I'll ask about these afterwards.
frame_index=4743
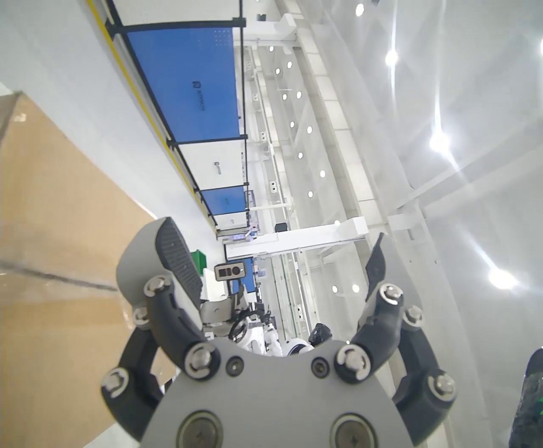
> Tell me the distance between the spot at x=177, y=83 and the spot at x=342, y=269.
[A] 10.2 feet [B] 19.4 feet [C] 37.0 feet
[B]
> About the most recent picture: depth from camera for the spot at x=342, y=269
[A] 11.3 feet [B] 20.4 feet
[B]
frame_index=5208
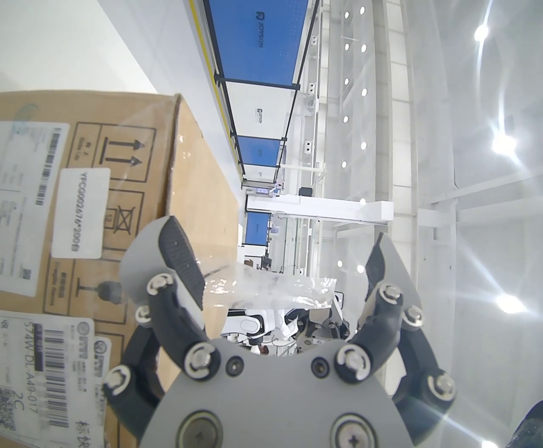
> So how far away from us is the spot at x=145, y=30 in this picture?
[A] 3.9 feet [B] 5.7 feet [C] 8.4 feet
[A]
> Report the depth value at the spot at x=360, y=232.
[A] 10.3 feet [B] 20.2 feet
[B]
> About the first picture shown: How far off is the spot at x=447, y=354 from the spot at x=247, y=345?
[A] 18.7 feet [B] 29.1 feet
[A]
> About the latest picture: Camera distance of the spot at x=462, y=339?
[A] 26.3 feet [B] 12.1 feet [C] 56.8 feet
[B]
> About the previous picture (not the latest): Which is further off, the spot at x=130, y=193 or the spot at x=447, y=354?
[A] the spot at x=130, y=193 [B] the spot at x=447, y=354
[B]
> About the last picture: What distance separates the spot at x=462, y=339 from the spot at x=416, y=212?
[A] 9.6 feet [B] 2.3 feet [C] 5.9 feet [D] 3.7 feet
[A]
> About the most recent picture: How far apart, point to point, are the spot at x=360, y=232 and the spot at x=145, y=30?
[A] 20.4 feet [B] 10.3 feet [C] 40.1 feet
[A]
